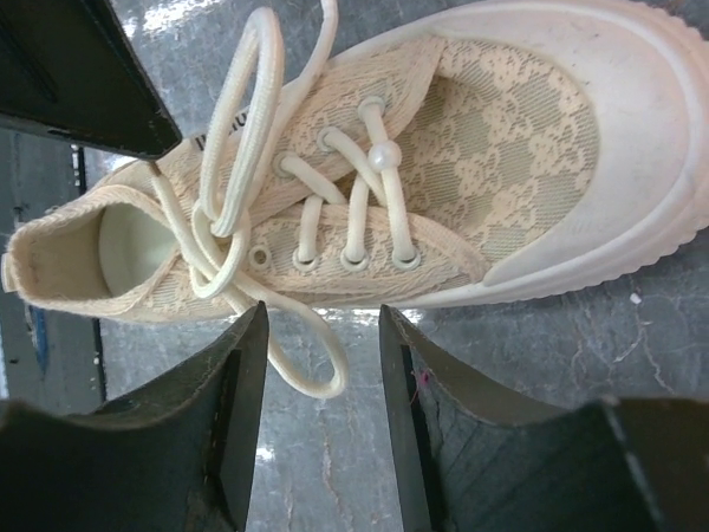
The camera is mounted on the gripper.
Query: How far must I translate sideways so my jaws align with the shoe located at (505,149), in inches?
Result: For the shoe located at (505,149): 2.1 inches right.
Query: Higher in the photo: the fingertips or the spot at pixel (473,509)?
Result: In the photo, the fingertips appear higher than the spot at pixel (473,509).
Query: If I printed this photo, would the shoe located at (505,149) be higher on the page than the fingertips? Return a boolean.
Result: True.
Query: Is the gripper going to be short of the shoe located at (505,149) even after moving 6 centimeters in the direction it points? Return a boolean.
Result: False
